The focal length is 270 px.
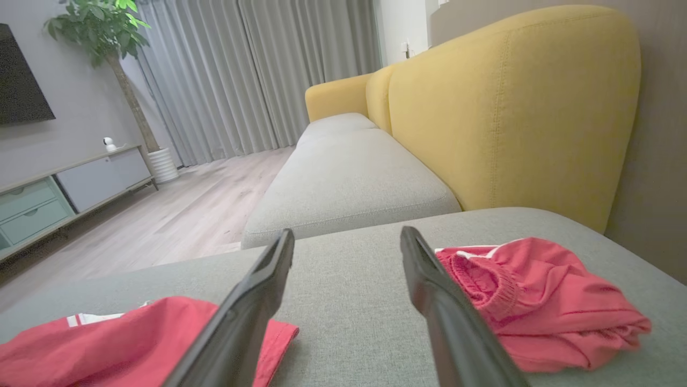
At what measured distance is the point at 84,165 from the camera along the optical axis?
201.0cm

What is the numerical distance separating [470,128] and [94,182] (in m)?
2.758

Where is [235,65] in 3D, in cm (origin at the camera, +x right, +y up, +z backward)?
(-136.9, 189.6, -330.8)

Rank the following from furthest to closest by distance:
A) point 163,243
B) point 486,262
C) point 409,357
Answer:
1. point 163,243
2. point 486,262
3. point 409,357

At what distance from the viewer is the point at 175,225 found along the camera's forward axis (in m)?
1.747

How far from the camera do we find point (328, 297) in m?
0.313

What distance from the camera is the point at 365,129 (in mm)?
1480

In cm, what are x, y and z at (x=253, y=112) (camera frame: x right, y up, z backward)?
(-122.1, 138.4, -355.7)

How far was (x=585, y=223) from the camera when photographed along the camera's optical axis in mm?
567

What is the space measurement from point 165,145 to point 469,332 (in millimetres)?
4322

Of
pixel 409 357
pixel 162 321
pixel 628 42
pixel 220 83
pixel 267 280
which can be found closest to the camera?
pixel 267 280

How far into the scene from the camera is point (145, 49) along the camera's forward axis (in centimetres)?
319.9

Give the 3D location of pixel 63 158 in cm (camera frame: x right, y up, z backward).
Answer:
(-239.6, 48.4, -214.9)

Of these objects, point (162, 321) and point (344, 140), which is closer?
point (162, 321)

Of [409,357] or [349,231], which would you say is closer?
[409,357]

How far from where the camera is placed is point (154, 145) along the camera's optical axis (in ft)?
10.075

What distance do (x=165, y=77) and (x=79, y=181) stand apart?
2083mm

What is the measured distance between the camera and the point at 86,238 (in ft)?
6.091

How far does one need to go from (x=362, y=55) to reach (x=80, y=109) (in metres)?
3.021

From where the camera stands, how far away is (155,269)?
0.478 metres

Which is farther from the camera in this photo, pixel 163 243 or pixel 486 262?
pixel 163 243

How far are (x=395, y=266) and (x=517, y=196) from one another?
365mm

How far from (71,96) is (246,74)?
1.788m
